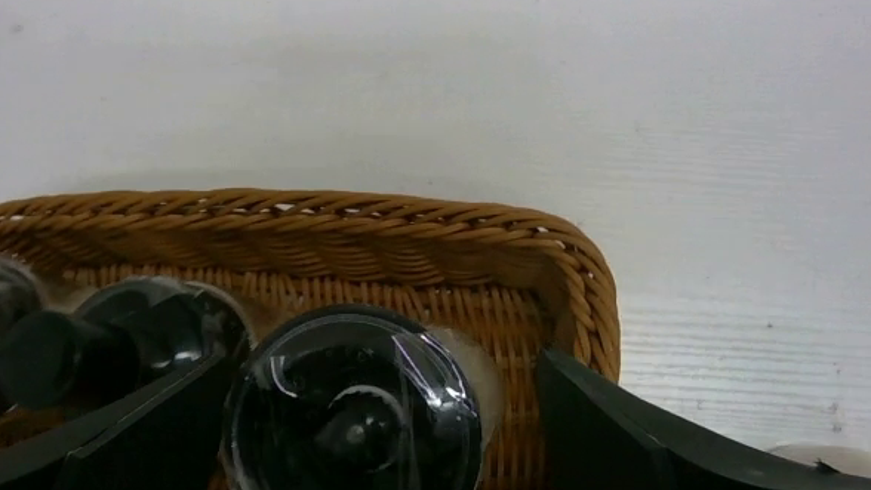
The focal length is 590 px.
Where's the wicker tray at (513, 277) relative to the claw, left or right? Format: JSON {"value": "right"}
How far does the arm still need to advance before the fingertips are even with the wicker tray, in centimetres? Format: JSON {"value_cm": 8.4}
